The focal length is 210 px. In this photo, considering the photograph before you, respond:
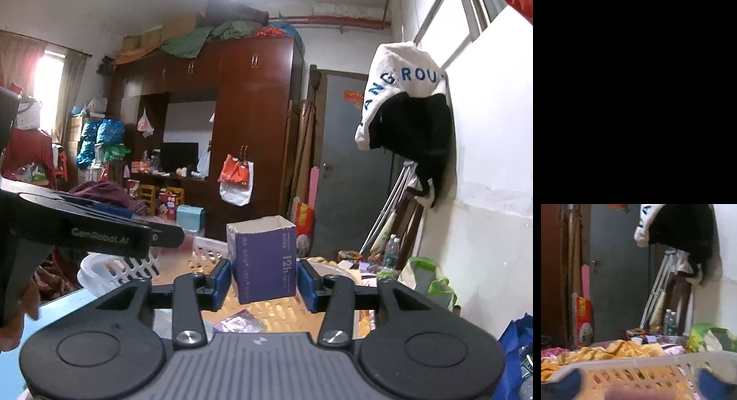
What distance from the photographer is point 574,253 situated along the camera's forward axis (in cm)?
238.1

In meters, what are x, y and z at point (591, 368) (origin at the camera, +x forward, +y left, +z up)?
(0.276, 0.067, -0.092)

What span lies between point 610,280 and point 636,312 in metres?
0.525

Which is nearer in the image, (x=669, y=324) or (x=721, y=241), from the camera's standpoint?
(x=721, y=241)

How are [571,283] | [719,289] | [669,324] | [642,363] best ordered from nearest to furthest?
[642,363] → [719,289] → [669,324] → [571,283]

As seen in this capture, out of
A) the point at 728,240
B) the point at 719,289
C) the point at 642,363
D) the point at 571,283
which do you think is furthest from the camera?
the point at 571,283

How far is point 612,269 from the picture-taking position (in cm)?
250.6

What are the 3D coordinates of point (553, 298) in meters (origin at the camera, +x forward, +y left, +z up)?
(2.078, 0.908, 0.050)

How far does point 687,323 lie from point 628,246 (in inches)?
54.24

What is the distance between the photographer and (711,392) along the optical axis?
104 mm

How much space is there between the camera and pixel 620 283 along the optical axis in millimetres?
2557

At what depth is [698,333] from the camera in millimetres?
1035

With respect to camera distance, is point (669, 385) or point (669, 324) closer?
point (669, 385)

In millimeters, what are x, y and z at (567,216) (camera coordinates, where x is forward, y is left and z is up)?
(2254, 863, 1057)

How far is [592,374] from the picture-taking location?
0.276m

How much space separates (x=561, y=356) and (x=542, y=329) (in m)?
1.198

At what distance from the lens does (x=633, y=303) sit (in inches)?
103.56

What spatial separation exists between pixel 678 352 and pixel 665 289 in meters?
0.817

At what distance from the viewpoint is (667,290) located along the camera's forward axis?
173.7 centimetres

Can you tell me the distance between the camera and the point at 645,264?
261.7 cm

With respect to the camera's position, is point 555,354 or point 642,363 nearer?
point 642,363

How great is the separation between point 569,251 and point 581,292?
0.533m

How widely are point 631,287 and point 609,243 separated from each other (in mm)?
619
